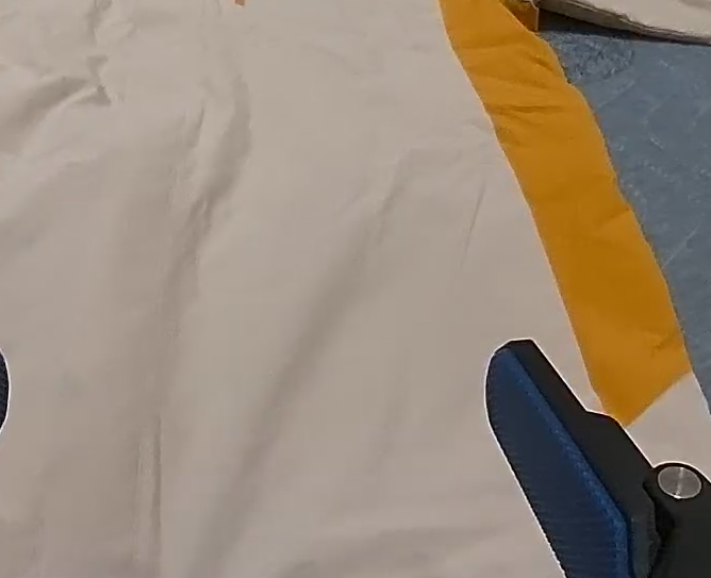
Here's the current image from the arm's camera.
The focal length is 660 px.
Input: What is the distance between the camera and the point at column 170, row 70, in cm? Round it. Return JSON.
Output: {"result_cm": 38}
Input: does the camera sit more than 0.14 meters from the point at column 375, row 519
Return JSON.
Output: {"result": true}
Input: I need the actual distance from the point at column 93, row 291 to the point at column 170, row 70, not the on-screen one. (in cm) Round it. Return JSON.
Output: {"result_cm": 17}
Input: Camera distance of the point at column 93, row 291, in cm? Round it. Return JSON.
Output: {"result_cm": 27}
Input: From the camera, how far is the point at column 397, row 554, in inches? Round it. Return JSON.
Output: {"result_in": 10}
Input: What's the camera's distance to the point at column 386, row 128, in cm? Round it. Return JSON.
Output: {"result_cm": 38}
